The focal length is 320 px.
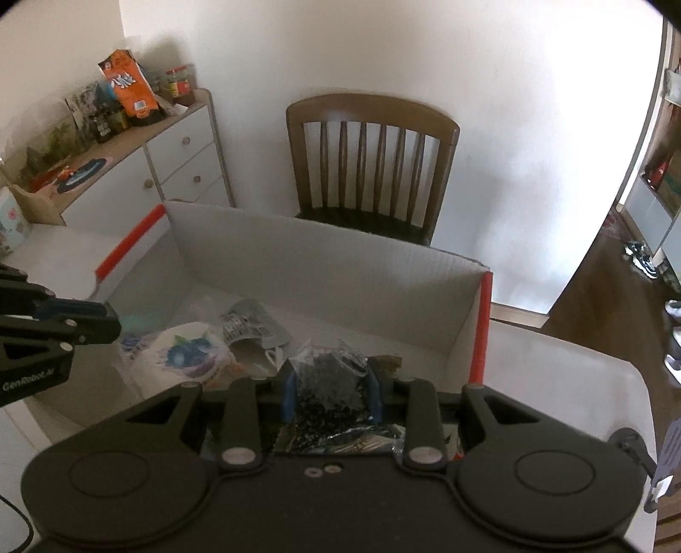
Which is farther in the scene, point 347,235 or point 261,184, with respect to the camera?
point 261,184

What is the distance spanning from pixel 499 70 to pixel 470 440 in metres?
0.837

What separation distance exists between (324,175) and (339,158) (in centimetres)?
7.0

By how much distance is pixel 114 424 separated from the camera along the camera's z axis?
0.189ft

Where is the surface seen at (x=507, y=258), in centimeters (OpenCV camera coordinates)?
(59.8, -11.3, 97.4)

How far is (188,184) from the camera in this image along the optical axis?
2.782 feet

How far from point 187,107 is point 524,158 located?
98.7 centimetres

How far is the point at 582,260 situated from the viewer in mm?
864

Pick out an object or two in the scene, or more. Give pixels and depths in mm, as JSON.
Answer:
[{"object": "wooden chair", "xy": [380, 170], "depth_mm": 854}, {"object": "silvery pouch", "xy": [251, 326], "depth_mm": 274}, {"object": "orange snack bag", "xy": [128, 83], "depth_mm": 586}, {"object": "white box", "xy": [324, 264], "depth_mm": 241}, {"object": "white table", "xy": [553, 362], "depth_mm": 255}, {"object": "white cabinet", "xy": [181, 174], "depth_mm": 804}]

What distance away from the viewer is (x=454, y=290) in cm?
20.9

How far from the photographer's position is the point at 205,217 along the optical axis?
24.5 cm

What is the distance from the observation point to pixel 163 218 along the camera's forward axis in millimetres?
256

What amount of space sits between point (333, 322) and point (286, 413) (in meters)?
0.201

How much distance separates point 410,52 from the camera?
596 millimetres

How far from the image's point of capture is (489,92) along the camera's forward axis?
60.9cm

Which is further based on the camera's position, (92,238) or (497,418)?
(92,238)

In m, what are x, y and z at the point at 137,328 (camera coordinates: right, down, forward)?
(-0.183, 0.035, 0.254)

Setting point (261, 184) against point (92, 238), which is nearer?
point (92, 238)
